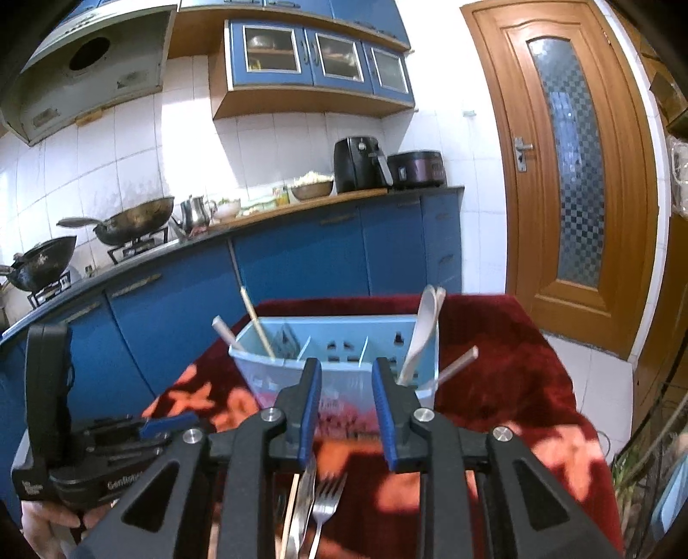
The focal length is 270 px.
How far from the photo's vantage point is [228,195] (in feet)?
3.475

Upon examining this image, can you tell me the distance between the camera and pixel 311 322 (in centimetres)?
26.3

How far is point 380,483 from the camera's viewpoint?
186 mm

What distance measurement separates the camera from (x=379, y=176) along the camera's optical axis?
3.716ft

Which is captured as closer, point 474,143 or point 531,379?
point 531,379

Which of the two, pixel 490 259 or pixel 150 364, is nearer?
pixel 150 364

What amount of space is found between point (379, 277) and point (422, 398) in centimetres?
87.0

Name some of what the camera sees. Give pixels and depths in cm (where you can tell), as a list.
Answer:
- white spoon [424, 331]: 21.2 cm
- wooden door [568, 172]
- knife [301, 495]: 17.5 cm
- light blue utensil holder [344, 344]: 26.5 cm
- chopstick [257, 323]: 27.7 cm
- fork [327, 495]: 17.5 cm

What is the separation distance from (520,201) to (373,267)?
34.15 inches

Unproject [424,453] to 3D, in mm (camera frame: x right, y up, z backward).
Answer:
(23, -45, -65)

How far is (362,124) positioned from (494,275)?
1.221 m

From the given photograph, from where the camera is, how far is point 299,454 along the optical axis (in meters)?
0.066

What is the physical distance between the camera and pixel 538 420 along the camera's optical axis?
20.3 centimetres

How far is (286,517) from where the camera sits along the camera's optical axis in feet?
0.512

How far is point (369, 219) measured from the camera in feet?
3.111

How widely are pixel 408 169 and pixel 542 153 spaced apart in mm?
724

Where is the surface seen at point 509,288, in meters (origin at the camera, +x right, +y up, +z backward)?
(0.931, 0.058, -1.285)

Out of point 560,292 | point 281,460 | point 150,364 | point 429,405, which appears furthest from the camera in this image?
point 560,292
